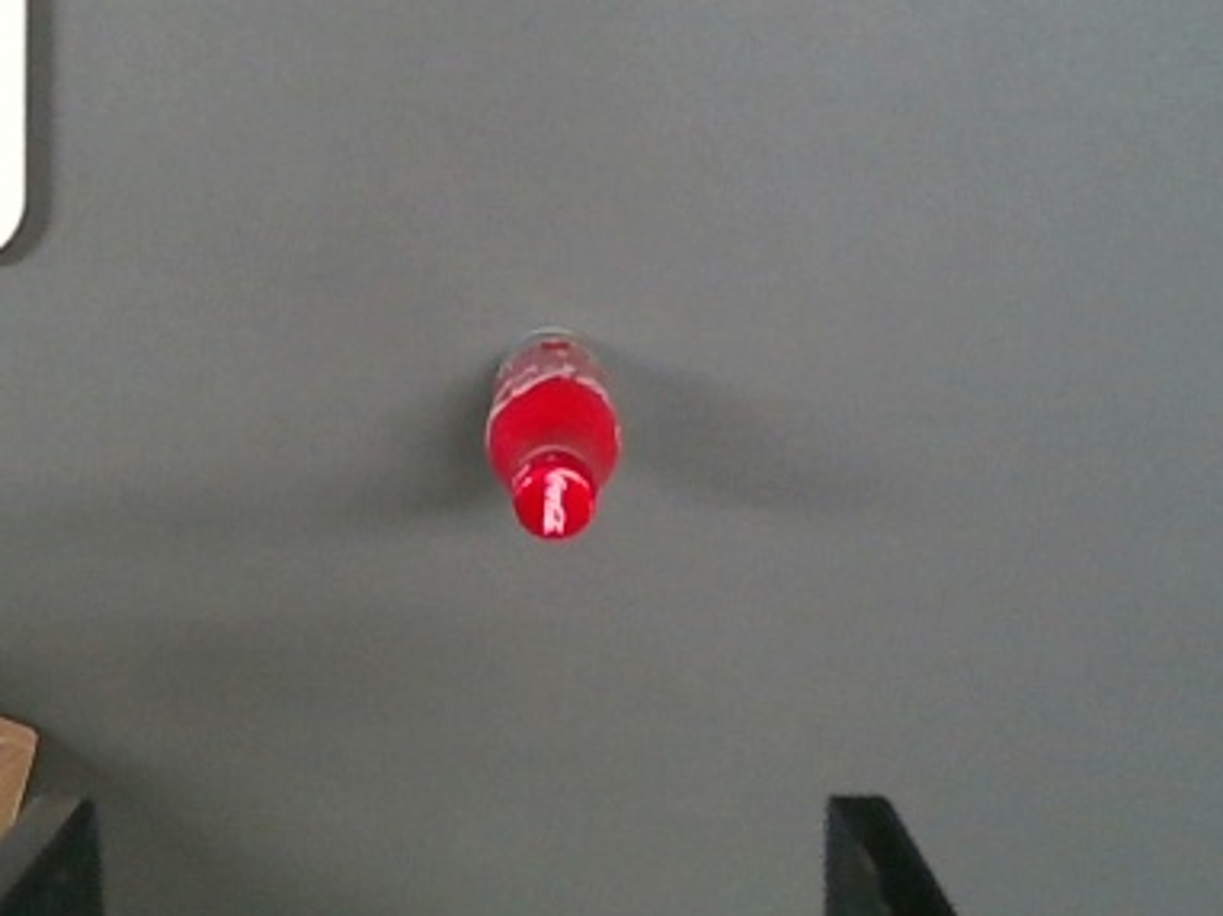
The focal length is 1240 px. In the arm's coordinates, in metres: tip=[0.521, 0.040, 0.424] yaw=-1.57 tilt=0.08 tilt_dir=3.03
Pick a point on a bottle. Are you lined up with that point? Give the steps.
Bottle: pixel (552, 433)
Where the gripper would land: (518, 317)
Gap right in the picture ~ 0.014 m
Gap up in the picture ~ -0.019 m
Picture right, in the arm's axes = (cos(yaw), sin(yaw)) = (cos(-1.57), sin(-1.57)) = (0.001, -1.000)
Picture up, in the arm's axes = (-sin(yaw), cos(yaw)) = (1.000, 0.001)
Move = gap right * picture right + gap up * picture up = 0.014 * (0.001, -1.000) + (-0.019) * (1.000, 0.001) = (-0.019, -0.014) m
Target = tip + move = (0.521, 0.040) + (-0.019, -0.014) = (0.502, 0.026) m
Distance to move = sqrt((-0.019)**2 + (-0.014)**2) = 0.024 m
Lined up (within 0.02 m)? 0.024 >= 0.02, so no
